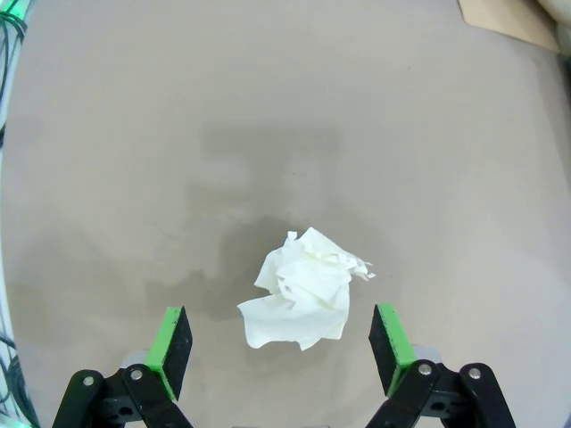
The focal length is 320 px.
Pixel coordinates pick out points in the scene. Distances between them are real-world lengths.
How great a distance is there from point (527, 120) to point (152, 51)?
270 millimetres

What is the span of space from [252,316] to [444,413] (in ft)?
0.310

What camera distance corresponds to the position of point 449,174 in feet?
0.619

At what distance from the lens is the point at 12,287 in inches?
6.71

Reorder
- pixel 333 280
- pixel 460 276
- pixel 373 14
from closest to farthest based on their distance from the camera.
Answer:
pixel 333 280, pixel 373 14, pixel 460 276

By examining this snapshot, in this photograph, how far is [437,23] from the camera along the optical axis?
0.178m

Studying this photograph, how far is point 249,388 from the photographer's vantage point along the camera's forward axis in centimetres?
19.1

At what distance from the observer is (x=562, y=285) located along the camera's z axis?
210 millimetres

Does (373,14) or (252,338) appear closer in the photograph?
(252,338)

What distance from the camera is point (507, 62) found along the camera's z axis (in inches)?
7.29

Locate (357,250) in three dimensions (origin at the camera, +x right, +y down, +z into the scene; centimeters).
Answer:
(4.2, 1.6, 18.8)

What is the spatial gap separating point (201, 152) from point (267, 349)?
0.407 feet

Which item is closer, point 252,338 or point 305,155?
point 252,338

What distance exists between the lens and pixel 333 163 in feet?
0.596

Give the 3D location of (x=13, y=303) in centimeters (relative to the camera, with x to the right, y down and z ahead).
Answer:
(-19.9, 5.9, 17.1)

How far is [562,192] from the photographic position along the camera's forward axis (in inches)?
7.88

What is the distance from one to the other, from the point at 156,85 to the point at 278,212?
0.105 m

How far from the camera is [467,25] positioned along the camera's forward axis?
180 millimetres

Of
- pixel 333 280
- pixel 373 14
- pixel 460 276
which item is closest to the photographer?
pixel 333 280

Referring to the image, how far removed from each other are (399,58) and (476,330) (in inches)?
7.84

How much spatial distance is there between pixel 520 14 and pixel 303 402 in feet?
1.169

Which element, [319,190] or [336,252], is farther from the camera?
[319,190]

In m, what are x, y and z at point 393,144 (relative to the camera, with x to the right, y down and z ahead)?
(0.065, -0.048, 0.184)
